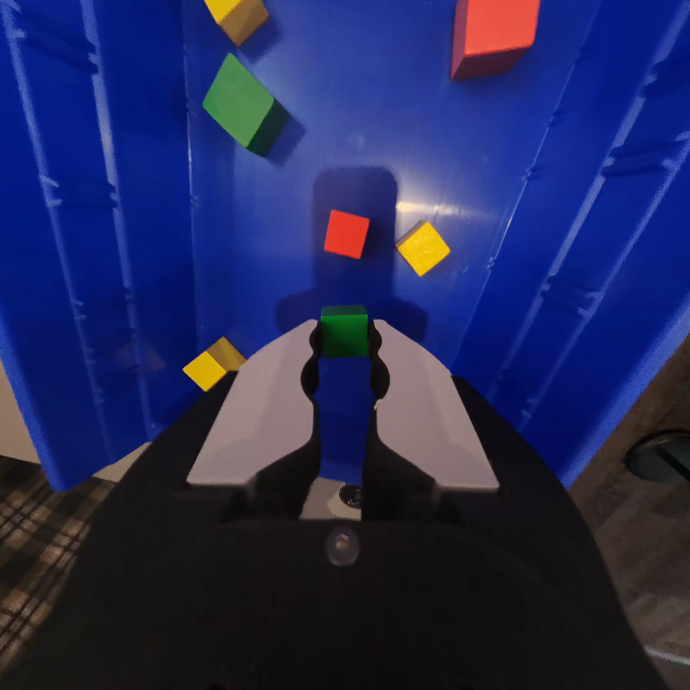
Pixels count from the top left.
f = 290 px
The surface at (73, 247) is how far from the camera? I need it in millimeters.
about 118 millimeters
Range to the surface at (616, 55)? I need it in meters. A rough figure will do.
about 0.11 meters
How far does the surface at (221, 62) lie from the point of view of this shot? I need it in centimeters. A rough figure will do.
about 14 centimeters
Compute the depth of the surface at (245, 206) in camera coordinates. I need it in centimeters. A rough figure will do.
about 17 centimeters
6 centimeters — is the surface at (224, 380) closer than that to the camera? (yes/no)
no
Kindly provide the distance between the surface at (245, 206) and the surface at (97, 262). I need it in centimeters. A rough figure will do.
about 8 centimeters
